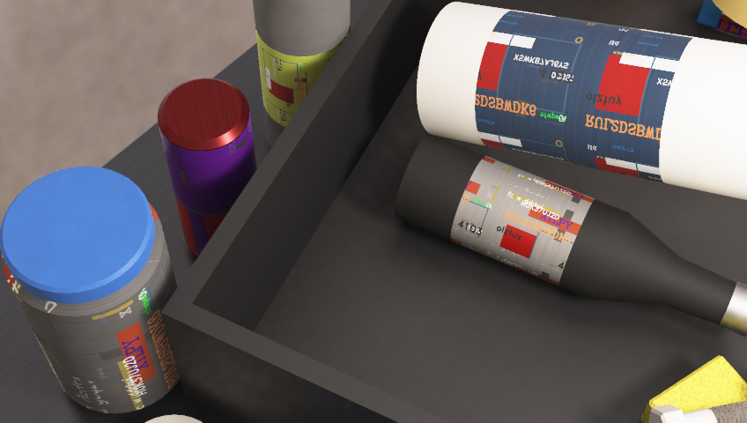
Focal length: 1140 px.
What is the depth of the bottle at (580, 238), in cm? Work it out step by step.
Physical size ~ 5.8 cm
Endpoints: (562, 286), (596, 200)
Apparent size = sqrt((596 - 562)**2 + (286 - 200)**2) = 92 px
Depth = focal length * physical size / apparent size = 1140 * 5.8 / 92 = 71.9 cm
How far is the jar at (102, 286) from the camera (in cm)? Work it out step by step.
Physical size ~ 8.3 cm
Endpoints: (29, 324), (168, 254)
Apparent size = sqrt((168 - 29)**2 + (324 - 254)**2) = 156 px
Depth = focal length * physical size / apparent size = 1140 * 8.3 / 156 = 60.7 cm
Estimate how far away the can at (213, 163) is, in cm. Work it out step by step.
Physical size ~ 5.1 cm
Endpoints: (170, 174), (254, 154)
Apparent size = sqrt((254 - 170)**2 + (174 - 154)**2) = 86 px
Depth = focal length * physical size / apparent size = 1140 * 5.1 / 86 = 67.6 cm
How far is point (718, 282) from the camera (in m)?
0.70
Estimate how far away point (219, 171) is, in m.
0.66
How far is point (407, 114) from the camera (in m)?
0.82
